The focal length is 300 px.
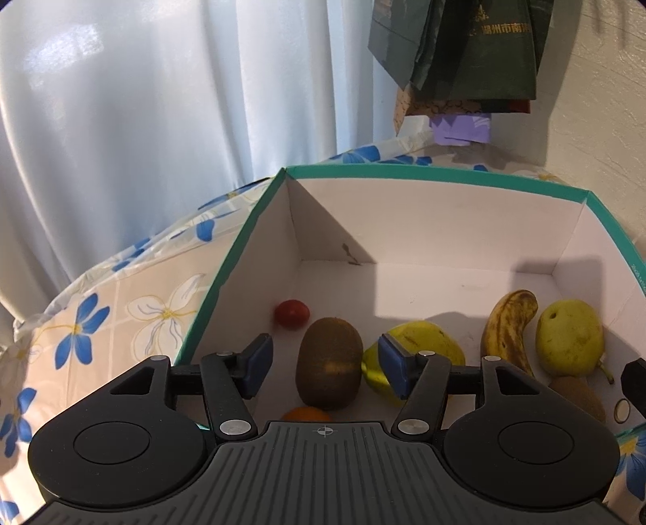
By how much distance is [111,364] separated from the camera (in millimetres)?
238

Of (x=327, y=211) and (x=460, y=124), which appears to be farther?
(x=460, y=124)

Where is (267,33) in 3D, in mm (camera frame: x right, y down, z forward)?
(-78, -324, 322)

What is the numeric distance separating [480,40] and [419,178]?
0.616 feet

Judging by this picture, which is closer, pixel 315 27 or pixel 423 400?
pixel 423 400

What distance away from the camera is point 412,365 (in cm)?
10.3

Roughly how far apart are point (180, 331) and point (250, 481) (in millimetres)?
251

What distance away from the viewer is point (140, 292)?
305mm

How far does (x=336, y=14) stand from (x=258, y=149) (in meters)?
0.258

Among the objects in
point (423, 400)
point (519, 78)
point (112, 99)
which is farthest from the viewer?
point (112, 99)

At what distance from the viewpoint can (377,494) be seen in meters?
0.042

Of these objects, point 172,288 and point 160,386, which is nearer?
point 160,386

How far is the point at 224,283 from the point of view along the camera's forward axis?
161 millimetres

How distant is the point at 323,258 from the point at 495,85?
0.269m

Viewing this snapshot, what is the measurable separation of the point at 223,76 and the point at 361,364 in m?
0.399

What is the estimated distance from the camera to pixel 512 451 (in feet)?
0.150

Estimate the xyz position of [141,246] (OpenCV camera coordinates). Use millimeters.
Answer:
(-263, -30, 381)

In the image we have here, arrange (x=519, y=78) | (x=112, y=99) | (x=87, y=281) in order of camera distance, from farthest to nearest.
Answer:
1. (x=87, y=281)
2. (x=112, y=99)
3. (x=519, y=78)

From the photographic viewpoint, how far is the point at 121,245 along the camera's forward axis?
0.393m

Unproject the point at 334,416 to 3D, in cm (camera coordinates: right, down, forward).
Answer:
(0.7, 10.5, 19.5)

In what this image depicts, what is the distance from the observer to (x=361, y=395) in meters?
0.203

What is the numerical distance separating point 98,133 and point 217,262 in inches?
9.68

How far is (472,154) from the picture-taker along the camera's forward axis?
461mm
